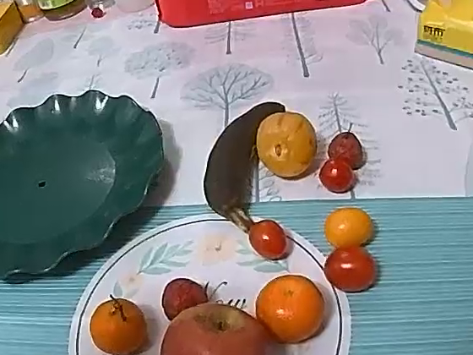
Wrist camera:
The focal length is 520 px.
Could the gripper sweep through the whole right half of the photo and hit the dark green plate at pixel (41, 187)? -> No.
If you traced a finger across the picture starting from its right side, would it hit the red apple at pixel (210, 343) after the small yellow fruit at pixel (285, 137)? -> Yes.
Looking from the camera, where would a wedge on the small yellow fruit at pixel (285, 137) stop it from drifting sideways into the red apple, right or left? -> Left.
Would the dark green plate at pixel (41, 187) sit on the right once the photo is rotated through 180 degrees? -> Yes.
